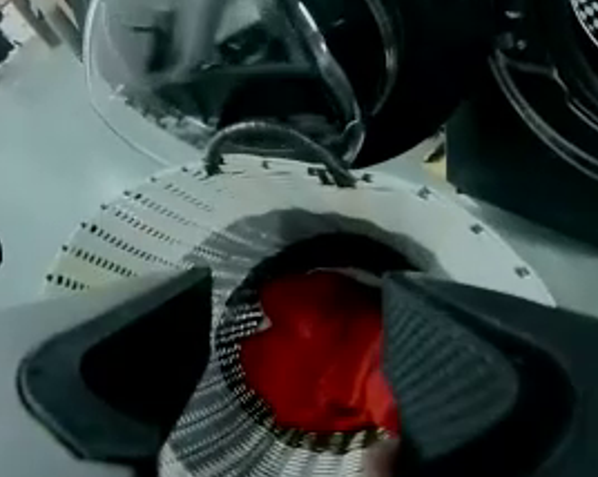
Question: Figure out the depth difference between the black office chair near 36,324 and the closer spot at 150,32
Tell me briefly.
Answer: I can't spot any black office chair.

Question: I'd like to know which is nearer the camera: the spot at 338,277 or the red garment. Tell me briefly.
Answer: Should be the red garment.

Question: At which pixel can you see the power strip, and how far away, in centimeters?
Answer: I can't see the power strip here.

